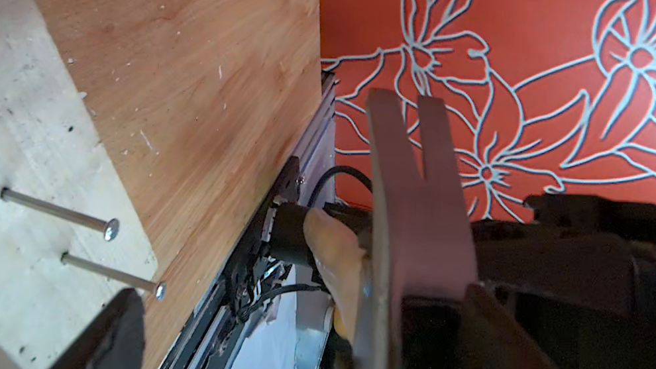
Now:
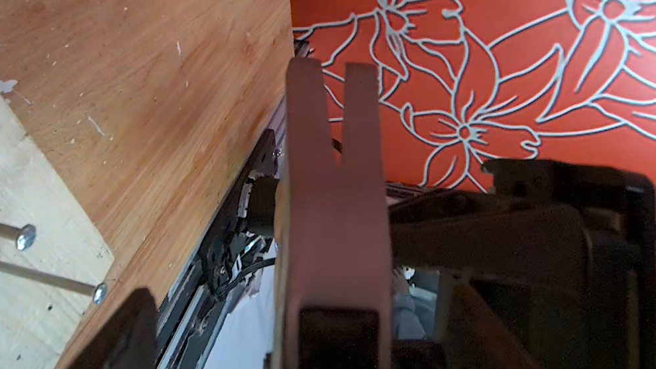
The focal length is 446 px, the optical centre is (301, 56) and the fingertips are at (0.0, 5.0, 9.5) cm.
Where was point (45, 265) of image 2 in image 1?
[104, 263]
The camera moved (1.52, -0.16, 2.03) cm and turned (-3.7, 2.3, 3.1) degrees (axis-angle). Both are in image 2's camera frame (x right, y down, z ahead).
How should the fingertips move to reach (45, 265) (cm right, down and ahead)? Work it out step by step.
Match in image 1: (104, 263)
Lens distortion: small
With the camera's turn undone = (104, 263) rotated by (3.7, -2.3, -3.1) degrees = (99, 243)
Disparity in x = 99 - 45 = 54 px
Pixels from centre = 99 - 301 = -202 px
Depth = (focal length * move right - pixels from centre * move ahead) / disparity = (446 * 1.52 - (-202) * 2.03) / 54 = (677.92 - (-410.06)) / 54 = 1087.98 / 54 = 20.1 cm
Right of the camera ≈ -11.5 cm
Down from the camera ≈ 8.9 cm
Offset = (right, down, depth) - fingertips = (-11.5, 8.9, 20.1) - (0.0, 5.0, 9.5) = (-11.5, 3.9, 10.6) cm
Between the fingers? no
